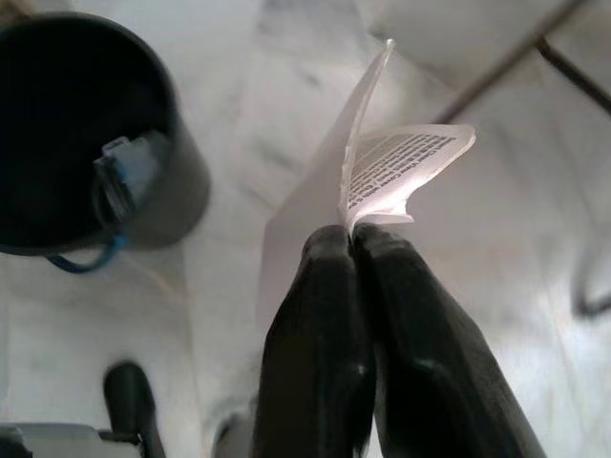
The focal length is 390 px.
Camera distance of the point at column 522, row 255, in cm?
75.0

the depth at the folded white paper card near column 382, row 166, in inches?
4.8

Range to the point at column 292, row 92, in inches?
29.9

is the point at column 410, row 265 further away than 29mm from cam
yes

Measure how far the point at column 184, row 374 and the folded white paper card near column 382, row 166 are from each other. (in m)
0.679

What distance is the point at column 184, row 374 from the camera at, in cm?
69.2

